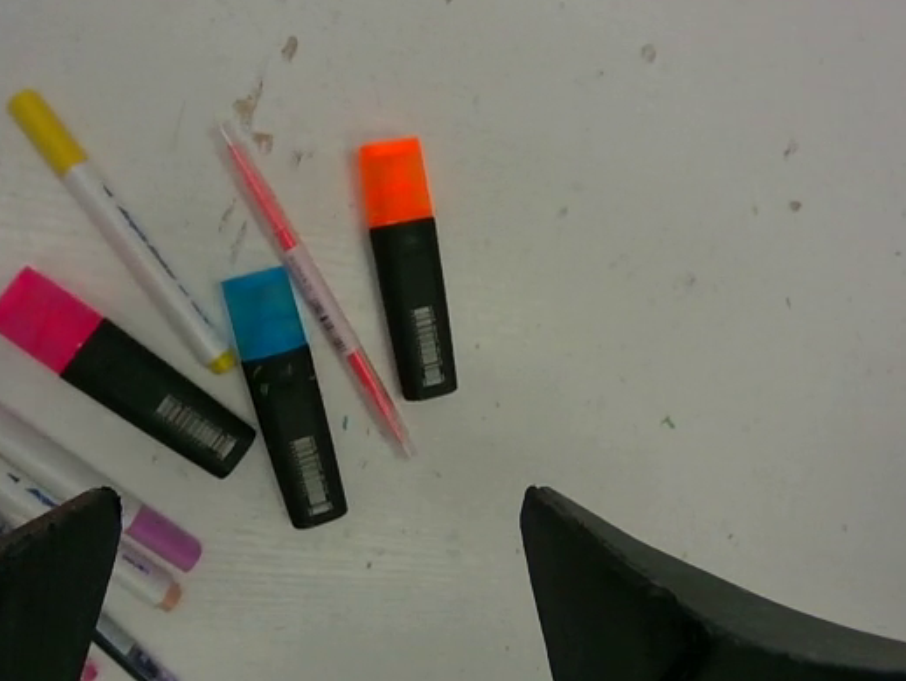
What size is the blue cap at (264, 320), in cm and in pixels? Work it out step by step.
Real size ≈ 3.1 cm
Opposite edges: (252, 274), (274, 353)
Size in the image = sqrt((274 - 252)^2 + (353 - 274)^2) = 82 px
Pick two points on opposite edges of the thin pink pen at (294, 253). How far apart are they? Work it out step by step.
Real size ≈ 15.4 cm
Opposite edges: (221, 126), (410, 455)
Size in the image = sqrt((410 - 221)^2 + (455 - 126)^2) = 379 px
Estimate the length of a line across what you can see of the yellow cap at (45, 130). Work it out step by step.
Real size ≈ 3.0 cm
Opposite edges: (18, 95), (72, 165)
Size in the image = sqrt((72 - 18)^2 + (165 - 95)^2) = 88 px
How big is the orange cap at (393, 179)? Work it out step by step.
Real size ≈ 3.1 cm
Opposite edges: (386, 142), (401, 221)
Size in the image = sqrt((401 - 386)^2 + (221 - 142)^2) = 80 px
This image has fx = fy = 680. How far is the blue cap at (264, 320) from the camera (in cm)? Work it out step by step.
Distance from the camera = focal length * real size / size in the image = 680 * 3.1 / 82 = 25.7 cm
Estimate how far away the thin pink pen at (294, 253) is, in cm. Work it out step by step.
Distance from the camera = focal length * real size / size in the image = 680 * 15.4 / 379 = 27.6 cm
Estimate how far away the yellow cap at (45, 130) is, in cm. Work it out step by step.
Distance from the camera = focal length * real size / size in the image = 680 * 3.0 / 88 = 23.2 cm
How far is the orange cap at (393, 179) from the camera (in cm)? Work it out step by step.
Distance from the camera = focal length * real size / size in the image = 680 * 3.1 / 80 = 26.4 cm
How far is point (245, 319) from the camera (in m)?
0.259
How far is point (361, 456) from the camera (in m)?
0.291
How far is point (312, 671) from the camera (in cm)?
29.6
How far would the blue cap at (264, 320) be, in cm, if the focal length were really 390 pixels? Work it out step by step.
Distance from the camera = focal length * real size / size in the image = 390 * 3.1 / 82 = 14.7 cm
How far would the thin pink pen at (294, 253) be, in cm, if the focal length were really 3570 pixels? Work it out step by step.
Distance from the camera = focal length * real size / size in the image = 3570 * 15.4 / 379 = 145.1 cm
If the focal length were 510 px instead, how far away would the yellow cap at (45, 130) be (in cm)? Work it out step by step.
Distance from the camera = focal length * real size / size in the image = 510 * 3.0 / 88 = 17.4 cm
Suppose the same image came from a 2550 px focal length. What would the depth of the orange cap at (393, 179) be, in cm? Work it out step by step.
Distance from the camera = focal length * real size / size in the image = 2550 * 3.1 / 80 = 98.8 cm
